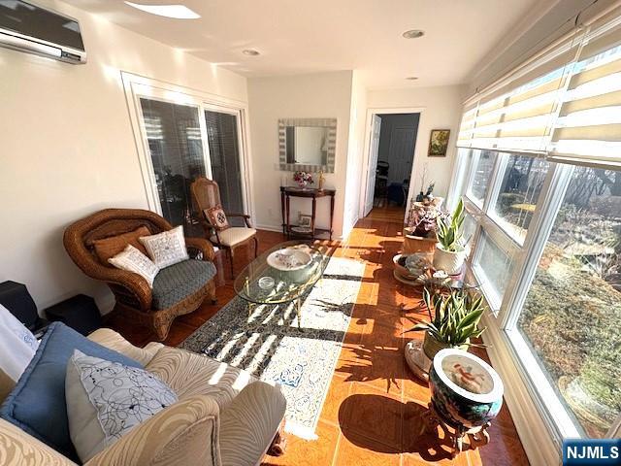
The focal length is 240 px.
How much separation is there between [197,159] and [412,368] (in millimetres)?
3147

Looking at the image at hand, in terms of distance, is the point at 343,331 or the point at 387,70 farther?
the point at 387,70

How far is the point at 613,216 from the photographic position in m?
1.05

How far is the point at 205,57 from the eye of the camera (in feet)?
8.99

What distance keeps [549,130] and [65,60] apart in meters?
3.10

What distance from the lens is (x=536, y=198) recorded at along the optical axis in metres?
1.63

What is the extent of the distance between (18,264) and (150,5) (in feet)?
6.58

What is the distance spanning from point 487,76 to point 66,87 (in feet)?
12.6

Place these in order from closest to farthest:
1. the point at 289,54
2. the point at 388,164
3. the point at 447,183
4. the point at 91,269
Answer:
the point at 91,269 → the point at 289,54 → the point at 447,183 → the point at 388,164

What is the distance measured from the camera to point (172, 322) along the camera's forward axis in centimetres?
204

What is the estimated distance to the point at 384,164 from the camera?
657cm

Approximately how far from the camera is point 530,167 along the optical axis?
5.88ft

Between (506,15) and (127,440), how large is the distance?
2.90 meters

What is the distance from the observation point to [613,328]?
0.99 m

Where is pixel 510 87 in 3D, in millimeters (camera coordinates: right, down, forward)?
(1626, -1177, 1952)

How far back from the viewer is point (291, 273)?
2.13 metres

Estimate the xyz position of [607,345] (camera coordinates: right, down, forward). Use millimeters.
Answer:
(1247, 470, 1009)

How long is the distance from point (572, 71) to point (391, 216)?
4.11m

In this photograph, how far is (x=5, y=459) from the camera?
1.29 ft

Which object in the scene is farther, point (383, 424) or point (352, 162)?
point (352, 162)

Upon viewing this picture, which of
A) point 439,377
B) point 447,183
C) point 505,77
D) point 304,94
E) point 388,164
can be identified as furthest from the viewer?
point 388,164

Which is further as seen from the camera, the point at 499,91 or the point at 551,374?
the point at 499,91

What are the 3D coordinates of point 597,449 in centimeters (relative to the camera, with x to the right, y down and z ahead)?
(109, 82, 91)
